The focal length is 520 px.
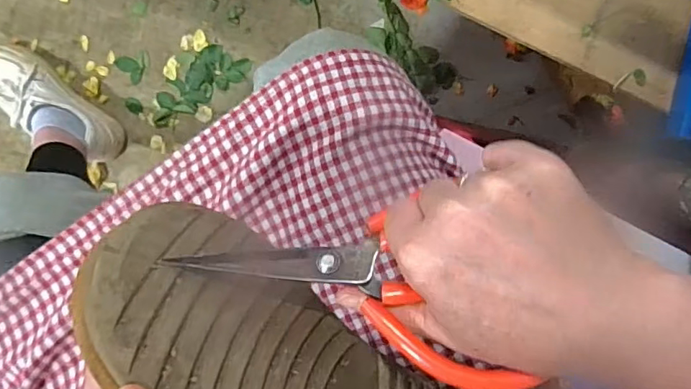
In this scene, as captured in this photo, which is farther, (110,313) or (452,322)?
(110,313)

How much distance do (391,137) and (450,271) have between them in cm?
22.0

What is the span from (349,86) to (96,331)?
0.790ft

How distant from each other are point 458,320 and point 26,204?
1.486 ft

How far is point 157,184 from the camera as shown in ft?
1.398

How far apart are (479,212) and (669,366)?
0.285ft

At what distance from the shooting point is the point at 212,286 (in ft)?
0.834

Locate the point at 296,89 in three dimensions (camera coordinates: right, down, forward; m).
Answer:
(-0.037, -0.080, 0.395)

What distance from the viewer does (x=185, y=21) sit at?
86.1 centimetres

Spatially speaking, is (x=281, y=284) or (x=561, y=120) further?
(x=561, y=120)

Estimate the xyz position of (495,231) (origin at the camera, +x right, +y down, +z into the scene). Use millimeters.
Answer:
(56, 14, 194)

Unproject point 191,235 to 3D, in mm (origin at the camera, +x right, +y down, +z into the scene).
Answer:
(-74, 19, 261)

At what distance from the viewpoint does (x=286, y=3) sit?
33.52 inches

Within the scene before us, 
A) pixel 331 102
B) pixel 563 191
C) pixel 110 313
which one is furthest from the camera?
pixel 331 102

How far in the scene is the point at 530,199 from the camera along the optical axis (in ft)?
0.635

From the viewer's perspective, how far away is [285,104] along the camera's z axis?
39.8 centimetres

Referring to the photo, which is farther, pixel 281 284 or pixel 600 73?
pixel 600 73

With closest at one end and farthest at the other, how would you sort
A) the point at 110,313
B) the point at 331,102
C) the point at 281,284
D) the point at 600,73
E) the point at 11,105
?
1. the point at 110,313
2. the point at 281,284
3. the point at 331,102
4. the point at 600,73
5. the point at 11,105

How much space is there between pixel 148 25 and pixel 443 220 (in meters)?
0.808

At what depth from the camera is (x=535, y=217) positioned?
7.59 inches

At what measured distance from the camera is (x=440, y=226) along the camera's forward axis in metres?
0.201

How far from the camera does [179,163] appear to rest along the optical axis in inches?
16.55
